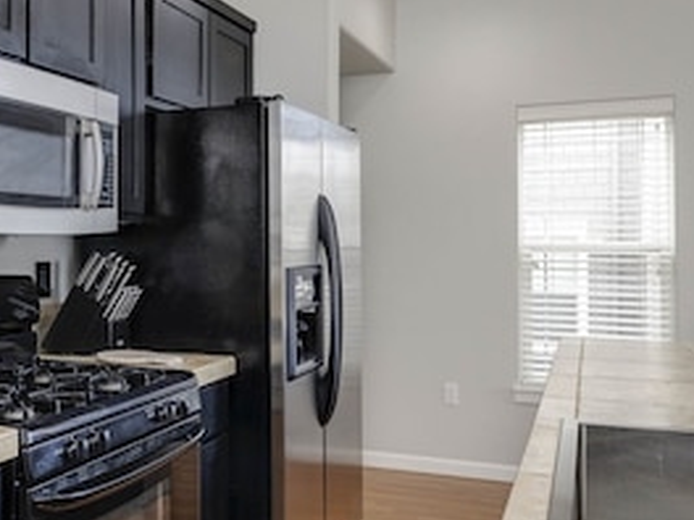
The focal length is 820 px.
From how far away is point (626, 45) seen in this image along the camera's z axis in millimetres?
4386

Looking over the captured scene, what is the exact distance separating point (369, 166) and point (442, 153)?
43 centimetres

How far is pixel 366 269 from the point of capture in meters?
4.86

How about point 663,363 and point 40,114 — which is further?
point 663,363

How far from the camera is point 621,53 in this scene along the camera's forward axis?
439cm

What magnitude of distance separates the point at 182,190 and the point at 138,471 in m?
1.08

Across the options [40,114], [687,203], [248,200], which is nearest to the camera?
[40,114]

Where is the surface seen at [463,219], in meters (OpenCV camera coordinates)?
(0.63, -0.23, 4.66)

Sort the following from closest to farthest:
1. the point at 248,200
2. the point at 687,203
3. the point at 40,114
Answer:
the point at 40,114 → the point at 248,200 → the point at 687,203

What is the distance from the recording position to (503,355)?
15.1 feet

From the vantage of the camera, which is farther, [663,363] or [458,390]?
[458,390]

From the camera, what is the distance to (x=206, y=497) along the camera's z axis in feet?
8.56

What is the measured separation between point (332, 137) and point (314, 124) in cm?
21

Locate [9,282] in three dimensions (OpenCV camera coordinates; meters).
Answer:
(-1.06, 0.07, 2.49)

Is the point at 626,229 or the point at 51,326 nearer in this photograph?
the point at 51,326

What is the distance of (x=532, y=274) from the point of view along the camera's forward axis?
15.2 ft

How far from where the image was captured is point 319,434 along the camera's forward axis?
3.10 meters

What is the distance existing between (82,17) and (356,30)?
1.87m

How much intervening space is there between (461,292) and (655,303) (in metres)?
0.97

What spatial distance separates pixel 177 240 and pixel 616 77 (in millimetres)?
2681

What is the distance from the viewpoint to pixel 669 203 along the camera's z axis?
4.40 metres

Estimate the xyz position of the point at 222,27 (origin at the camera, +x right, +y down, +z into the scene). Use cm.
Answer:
(-53, -98, 337)

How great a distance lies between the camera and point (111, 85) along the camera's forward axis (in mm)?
2600
